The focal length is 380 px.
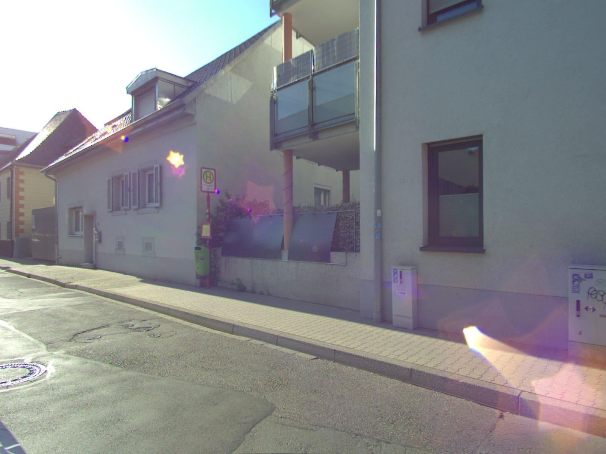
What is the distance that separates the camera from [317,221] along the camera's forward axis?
25.3 ft

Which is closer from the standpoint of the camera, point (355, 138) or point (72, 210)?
point (355, 138)

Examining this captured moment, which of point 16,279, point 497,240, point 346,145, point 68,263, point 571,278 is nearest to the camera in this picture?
point 571,278

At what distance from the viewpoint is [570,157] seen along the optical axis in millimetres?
4682

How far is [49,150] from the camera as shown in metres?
27.5

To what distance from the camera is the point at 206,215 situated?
952 centimetres

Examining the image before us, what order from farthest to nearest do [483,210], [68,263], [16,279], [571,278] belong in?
1. [68,263]
2. [16,279]
3. [483,210]
4. [571,278]

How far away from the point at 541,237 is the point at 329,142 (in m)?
4.25

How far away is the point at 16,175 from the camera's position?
24154mm

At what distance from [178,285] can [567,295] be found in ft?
27.1

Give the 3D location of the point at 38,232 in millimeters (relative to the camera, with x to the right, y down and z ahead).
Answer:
(-15688, 327, 21523)

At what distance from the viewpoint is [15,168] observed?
24.2 metres

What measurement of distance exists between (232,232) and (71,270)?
27.7 feet

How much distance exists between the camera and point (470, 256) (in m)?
5.32

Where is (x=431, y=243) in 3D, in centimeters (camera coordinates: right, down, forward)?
(191, 24, 575)

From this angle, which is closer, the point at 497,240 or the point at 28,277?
the point at 497,240

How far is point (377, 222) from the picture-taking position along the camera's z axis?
602cm

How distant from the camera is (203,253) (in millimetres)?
9269

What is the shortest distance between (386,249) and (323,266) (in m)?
1.61

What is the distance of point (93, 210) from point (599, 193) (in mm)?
15650

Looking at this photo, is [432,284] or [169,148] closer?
[432,284]

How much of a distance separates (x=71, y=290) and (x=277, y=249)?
6.05 m

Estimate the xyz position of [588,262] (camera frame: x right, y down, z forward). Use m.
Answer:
(3.11, 0.38, 4.32)
